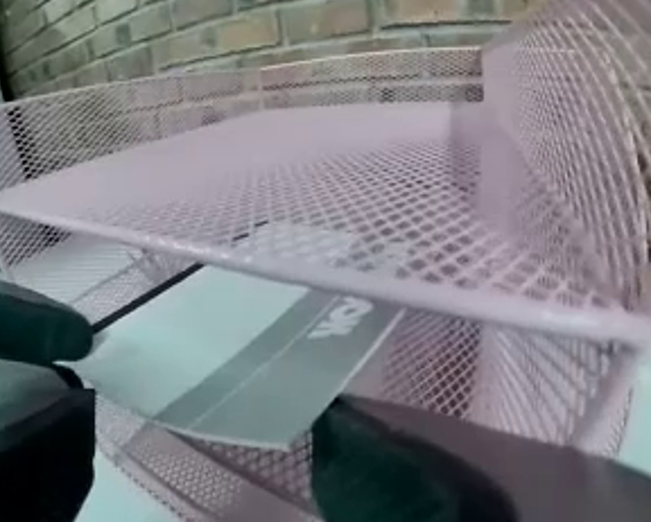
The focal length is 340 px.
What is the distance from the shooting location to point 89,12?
0.427 meters

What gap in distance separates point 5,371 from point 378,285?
0.337 feet

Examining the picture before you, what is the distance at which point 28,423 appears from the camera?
4.9cm

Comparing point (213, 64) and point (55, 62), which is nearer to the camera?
point (213, 64)

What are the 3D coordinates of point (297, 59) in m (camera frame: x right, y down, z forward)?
(-0.023, -0.259, 0.406)

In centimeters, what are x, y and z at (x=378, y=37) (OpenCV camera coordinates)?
(7.7, -25.7, 37.0)

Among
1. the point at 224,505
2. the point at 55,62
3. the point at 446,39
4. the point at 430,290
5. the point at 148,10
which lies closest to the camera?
the point at 430,290

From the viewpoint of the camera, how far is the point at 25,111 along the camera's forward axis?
0.398ft

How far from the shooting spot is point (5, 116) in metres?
0.111

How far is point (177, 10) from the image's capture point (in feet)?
1.314

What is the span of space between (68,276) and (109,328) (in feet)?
1.603

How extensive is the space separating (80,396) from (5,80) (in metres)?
1.054

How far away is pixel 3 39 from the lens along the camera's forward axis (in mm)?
500

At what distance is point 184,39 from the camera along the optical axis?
424 mm

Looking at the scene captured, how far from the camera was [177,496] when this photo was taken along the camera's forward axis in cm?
21.5

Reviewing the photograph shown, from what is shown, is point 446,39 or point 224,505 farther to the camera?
point 446,39

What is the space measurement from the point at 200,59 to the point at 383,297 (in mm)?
525
